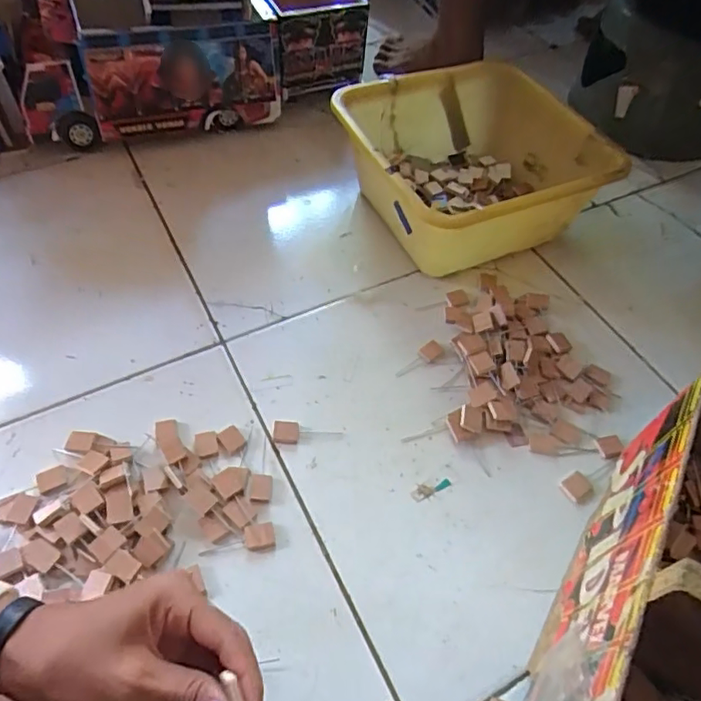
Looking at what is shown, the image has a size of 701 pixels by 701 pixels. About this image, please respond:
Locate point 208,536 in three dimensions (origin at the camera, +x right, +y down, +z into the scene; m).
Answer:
(-0.121, 0.158, 0.472)

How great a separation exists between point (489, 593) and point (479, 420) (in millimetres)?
156

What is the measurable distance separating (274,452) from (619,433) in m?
0.339

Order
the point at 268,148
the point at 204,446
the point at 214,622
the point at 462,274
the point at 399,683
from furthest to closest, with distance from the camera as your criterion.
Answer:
the point at 268,148 > the point at 462,274 > the point at 204,446 > the point at 399,683 > the point at 214,622

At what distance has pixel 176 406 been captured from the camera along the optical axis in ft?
1.793

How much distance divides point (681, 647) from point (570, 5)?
1.189 metres

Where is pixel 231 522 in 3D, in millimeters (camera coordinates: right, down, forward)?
(-102, 148, 478)

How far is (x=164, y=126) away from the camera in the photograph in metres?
0.753

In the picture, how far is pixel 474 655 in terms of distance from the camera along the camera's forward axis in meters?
0.433

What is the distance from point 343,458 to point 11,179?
23.71 inches

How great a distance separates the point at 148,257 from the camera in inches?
25.97

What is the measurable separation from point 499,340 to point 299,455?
0.796ft

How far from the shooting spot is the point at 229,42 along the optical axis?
28.55 inches

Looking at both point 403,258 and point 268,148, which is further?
point 268,148

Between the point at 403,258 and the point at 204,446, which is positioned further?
the point at 403,258

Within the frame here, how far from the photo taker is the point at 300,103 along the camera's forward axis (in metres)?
0.850

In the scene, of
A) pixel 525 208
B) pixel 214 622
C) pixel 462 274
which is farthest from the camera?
pixel 462 274

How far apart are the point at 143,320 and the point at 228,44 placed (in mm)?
389

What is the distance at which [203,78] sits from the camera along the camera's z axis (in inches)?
28.28

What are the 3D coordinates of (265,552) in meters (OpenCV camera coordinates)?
(-0.071, 0.170, 0.469)

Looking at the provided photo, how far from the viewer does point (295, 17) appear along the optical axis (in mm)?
754

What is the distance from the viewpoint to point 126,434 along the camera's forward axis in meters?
0.525

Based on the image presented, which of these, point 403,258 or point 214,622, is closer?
point 214,622
